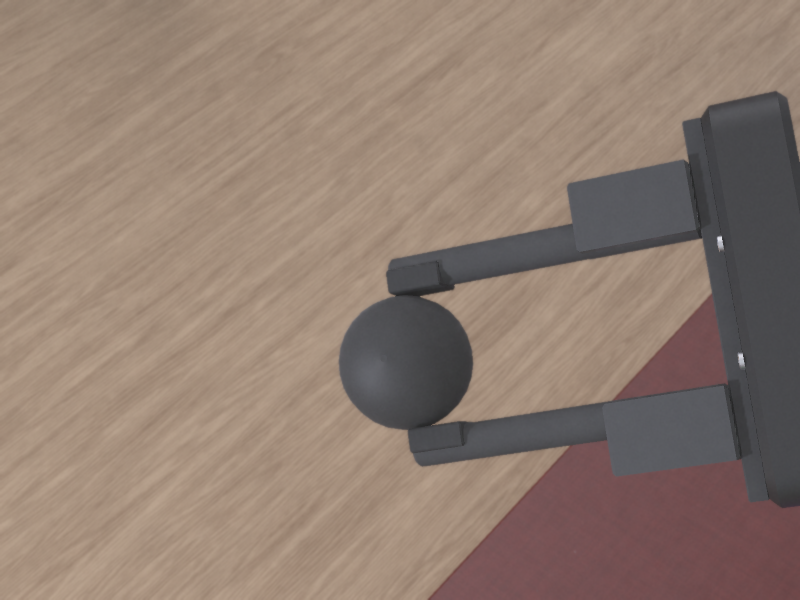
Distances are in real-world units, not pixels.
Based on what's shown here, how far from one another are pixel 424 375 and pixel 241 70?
179.6 cm

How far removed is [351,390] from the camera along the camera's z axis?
39.0 cm

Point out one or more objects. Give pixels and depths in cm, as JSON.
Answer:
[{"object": "ball", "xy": [405, 362], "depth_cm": 37.9}]

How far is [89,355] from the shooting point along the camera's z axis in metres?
1.695

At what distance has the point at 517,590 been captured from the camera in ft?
2.144

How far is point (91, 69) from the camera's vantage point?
2125 millimetres

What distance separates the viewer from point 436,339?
15.06 inches

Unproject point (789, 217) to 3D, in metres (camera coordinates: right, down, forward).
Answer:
(0.109, -0.023, 0.352)

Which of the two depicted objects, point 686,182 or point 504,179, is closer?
point 686,182

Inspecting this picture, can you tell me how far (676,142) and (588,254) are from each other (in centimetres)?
162.0

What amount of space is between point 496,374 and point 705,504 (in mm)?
962

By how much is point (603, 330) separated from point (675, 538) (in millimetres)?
1030

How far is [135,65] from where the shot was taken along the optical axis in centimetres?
212.8

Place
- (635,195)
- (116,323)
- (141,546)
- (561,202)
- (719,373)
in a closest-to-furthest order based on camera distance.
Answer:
(635,195)
(719,373)
(141,546)
(116,323)
(561,202)

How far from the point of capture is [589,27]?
215.0cm

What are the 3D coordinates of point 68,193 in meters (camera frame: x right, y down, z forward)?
(-0.506, -0.162, 1.916)

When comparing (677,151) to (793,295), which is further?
(677,151)

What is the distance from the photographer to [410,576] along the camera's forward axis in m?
1.449
